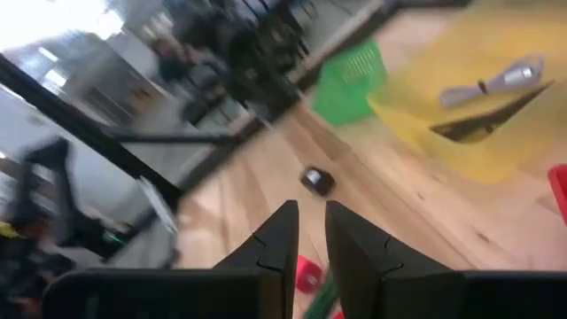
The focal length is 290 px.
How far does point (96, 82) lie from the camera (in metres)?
3.095

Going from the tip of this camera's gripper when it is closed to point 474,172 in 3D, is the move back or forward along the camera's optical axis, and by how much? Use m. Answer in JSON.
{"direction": "forward", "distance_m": 0.176}

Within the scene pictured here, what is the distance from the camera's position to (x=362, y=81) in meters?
0.575

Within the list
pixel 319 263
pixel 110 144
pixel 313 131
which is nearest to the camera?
pixel 319 263

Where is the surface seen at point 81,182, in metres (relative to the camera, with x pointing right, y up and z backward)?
(-2.241, -0.233, -3.148)

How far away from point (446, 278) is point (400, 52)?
23.56 inches

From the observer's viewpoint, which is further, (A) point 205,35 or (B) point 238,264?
(A) point 205,35

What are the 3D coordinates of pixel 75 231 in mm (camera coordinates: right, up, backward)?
(-522, -177, -714)

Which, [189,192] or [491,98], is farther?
[189,192]

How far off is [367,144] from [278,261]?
0.401 m

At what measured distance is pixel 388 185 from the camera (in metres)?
0.361

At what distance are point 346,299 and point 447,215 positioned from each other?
25.4cm

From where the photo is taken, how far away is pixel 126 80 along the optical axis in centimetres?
318.2

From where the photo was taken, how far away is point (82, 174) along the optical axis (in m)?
3.135

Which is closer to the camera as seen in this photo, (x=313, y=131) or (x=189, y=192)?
(x=313, y=131)

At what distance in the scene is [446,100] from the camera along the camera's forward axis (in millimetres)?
383

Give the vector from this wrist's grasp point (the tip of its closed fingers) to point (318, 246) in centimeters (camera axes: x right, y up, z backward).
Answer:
(3.3, -9.1, -25.7)

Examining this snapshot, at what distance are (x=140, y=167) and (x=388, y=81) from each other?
580 mm

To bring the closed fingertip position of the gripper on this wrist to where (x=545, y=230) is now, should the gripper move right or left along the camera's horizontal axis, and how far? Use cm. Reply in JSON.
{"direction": "right", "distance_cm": 20.0}

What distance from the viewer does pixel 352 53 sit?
56.3 centimetres

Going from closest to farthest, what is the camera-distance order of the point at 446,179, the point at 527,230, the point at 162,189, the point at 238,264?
the point at 238,264
the point at 527,230
the point at 446,179
the point at 162,189

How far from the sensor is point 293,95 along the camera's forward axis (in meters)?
0.708

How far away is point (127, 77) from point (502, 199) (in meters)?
3.633

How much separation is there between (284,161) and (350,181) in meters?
0.177

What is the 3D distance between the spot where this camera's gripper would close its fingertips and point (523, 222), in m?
0.238

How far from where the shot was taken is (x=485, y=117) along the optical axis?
32.1 cm

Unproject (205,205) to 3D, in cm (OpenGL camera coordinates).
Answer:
(-17.8, -9.9, -64.6)
